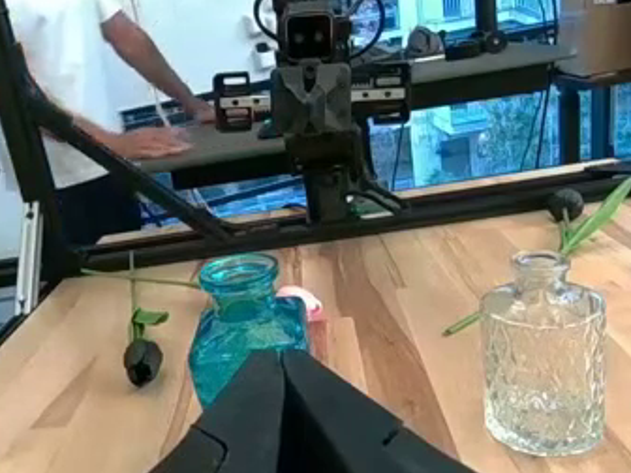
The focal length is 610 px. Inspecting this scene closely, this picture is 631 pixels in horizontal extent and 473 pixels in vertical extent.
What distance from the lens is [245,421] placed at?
7.5 centimetres

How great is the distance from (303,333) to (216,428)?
275mm

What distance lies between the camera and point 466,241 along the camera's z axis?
0.71m

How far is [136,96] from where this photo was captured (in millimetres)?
3080

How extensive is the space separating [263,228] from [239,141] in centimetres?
43.8

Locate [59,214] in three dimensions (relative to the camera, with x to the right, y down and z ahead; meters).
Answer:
(-0.328, -0.029, 0.747)

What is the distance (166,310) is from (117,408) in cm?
18.5

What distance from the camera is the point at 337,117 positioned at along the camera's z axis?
0.56 metres

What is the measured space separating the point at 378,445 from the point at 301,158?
673 mm

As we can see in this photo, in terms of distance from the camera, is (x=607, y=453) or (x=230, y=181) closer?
(x=607, y=453)

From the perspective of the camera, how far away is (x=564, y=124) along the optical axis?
277.6 centimetres

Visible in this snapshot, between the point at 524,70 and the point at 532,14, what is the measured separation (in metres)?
2.59

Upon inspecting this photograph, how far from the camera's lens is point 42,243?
0.74 m

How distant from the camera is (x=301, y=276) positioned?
671mm

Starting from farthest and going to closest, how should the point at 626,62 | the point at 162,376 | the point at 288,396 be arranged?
the point at 626,62
the point at 162,376
the point at 288,396

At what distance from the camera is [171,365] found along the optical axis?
0.51 metres

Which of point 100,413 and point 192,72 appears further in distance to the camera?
point 192,72

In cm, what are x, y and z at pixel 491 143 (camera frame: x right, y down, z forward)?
(83.3, -44.6, 315.3)

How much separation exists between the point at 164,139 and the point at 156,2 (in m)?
2.04

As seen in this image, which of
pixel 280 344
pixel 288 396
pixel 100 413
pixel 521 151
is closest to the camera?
pixel 288 396

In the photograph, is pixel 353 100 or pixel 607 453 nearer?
pixel 607 453

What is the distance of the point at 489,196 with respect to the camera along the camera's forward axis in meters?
0.81

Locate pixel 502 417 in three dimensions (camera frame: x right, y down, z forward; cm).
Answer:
(10.6, 10.6, 36.7)
